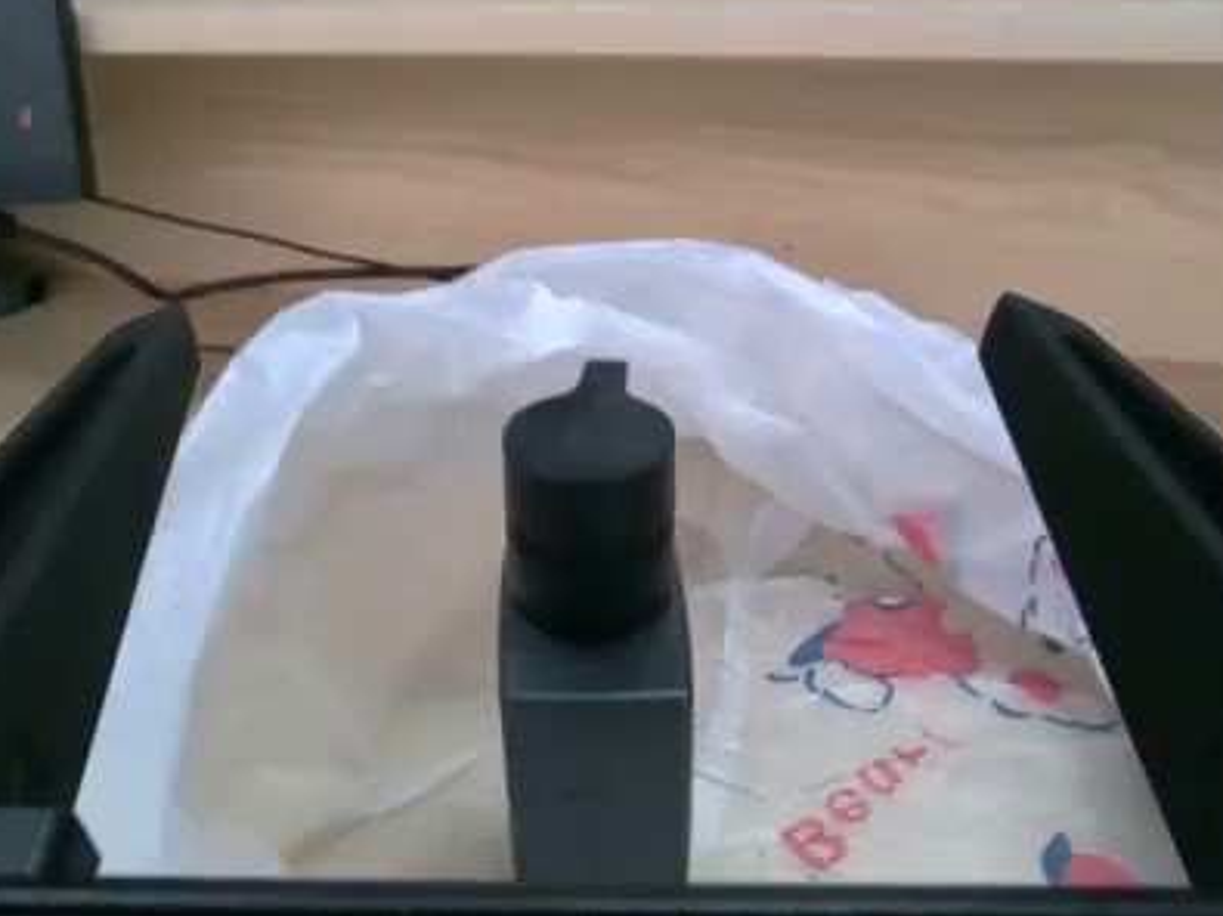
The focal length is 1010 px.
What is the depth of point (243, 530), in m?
0.20
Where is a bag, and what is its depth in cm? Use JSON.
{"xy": [914, 756], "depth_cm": 27.9}
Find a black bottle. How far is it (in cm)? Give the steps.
Position in the image: (592, 604)
Edges: (501, 628), (686, 621)
Size in the image = sqrt((686 - 501)**2 + (628 - 621)**2) = 185 px
Physical size ~ 3.3 cm
Depth = focal length * physical size / size in the image = 1010 * 3.3 / 185 = 18.0 cm
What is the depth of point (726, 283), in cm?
32.7
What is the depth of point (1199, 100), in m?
0.41
